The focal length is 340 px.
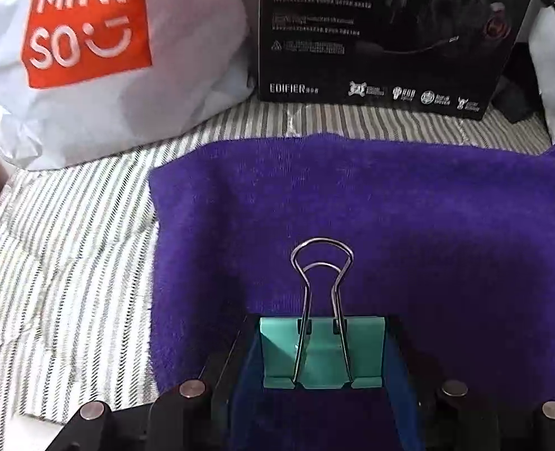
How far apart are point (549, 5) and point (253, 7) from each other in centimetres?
28.2

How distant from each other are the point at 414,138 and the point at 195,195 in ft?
0.597

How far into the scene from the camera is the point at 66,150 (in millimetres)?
219

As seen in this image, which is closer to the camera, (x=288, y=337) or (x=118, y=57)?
(x=288, y=337)

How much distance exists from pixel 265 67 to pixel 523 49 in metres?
0.286

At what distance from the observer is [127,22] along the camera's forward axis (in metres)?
0.142

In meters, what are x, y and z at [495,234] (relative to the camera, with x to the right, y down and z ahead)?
(0.137, 0.005, 0.186)

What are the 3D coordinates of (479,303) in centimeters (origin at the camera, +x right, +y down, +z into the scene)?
(10.8, 4.2, 15.8)

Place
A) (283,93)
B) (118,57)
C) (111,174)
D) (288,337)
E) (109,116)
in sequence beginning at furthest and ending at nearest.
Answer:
1. (283,93)
2. (111,174)
3. (109,116)
4. (118,57)
5. (288,337)

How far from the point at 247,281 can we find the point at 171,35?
14.4 cm

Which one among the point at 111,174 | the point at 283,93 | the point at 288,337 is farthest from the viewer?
the point at 283,93

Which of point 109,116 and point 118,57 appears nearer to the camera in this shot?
point 118,57

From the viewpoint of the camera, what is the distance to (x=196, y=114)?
245mm

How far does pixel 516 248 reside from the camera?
17.9cm

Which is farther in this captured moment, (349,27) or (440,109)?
(440,109)

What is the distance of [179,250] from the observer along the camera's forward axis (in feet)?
0.486

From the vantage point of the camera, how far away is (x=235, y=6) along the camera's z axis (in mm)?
203

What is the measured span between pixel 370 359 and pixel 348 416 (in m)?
0.044

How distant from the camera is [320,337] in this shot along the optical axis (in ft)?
0.349

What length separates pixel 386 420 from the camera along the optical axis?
0.416 feet

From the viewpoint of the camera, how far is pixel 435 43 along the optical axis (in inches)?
8.68

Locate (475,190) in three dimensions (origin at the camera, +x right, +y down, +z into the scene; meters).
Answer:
(0.128, -0.024, 0.195)

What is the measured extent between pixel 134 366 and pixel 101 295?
0.047 meters
